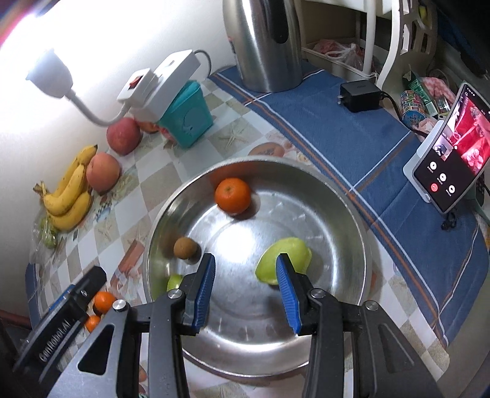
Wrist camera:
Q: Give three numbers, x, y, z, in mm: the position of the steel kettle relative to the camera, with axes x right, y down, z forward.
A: (26, -256, 232)
